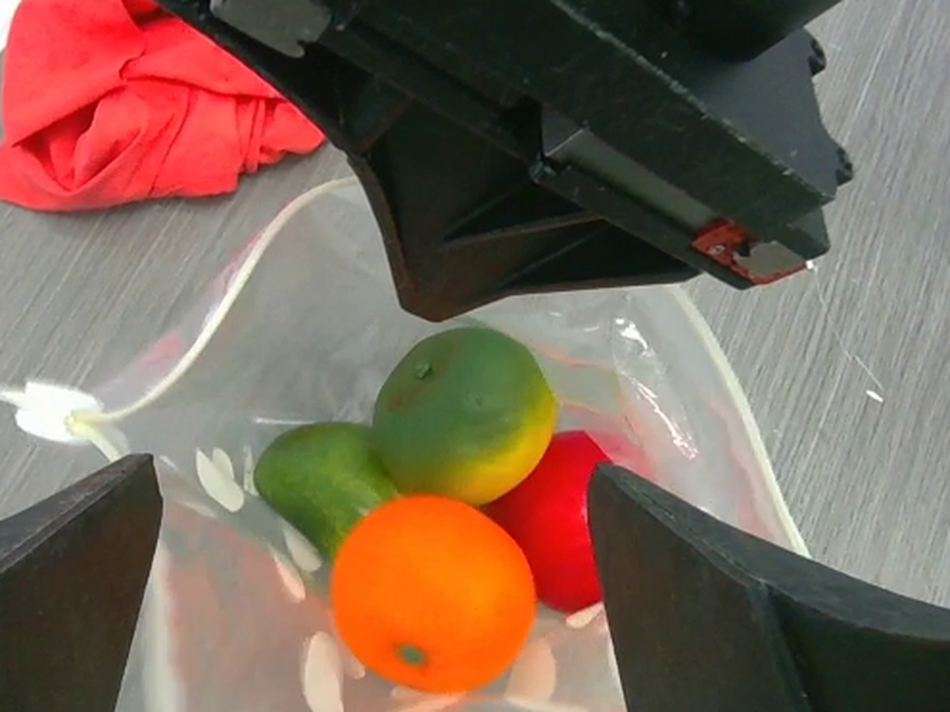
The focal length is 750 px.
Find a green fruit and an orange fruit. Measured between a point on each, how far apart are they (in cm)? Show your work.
Green fruit: pixel (319, 476), depth ≈ 32.1 cm
Orange fruit: pixel (430, 582), depth ≈ 26.2 cm
Gap in the image plane ≈ 5.3 cm
Depth gap = 32.1 − 26.2 = 5.9 cm
Distance = √(gap in the image plane² + depth gap²) = √(5.3² + 5.9²) = 7.9 cm
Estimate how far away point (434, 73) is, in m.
0.09
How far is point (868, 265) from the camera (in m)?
0.40
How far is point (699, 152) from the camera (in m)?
0.09
